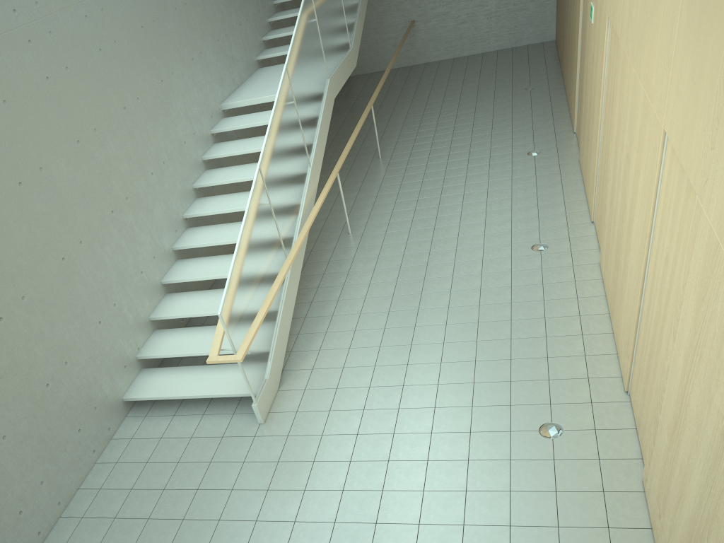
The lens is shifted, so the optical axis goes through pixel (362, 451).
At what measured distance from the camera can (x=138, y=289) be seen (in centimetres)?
630

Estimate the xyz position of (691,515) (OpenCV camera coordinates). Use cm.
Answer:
(167, 33, 305)

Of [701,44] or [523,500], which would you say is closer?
[701,44]

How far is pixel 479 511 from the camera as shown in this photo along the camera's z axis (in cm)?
437

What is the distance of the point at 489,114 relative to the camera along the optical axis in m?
10.5

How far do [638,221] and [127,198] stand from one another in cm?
485

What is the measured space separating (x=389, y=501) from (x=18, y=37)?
4.76m

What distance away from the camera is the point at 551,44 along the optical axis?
42.5ft

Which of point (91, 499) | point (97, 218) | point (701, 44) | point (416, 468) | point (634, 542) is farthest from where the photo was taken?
point (97, 218)

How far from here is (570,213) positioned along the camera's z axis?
24.1 feet

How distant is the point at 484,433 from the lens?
194 inches

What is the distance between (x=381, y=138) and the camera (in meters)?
10.7

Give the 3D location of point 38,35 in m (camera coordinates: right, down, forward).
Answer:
(-2.71, -3.48, 5.03)

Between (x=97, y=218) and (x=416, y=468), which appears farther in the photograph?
(x=97, y=218)

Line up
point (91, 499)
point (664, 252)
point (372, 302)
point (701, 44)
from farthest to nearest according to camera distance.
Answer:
point (372, 302) → point (91, 499) → point (664, 252) → point (701, 44)

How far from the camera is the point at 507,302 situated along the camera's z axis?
20.4ft

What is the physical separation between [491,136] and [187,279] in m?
5.99

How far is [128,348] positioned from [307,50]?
159 inches

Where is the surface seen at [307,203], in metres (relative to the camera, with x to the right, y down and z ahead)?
(-0.62, -2.80, 6.78)

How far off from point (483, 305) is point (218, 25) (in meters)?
5.58

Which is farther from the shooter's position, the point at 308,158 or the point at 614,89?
the point at 308,158

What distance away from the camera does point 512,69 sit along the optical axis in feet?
39.9

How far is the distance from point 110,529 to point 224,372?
1.90 m
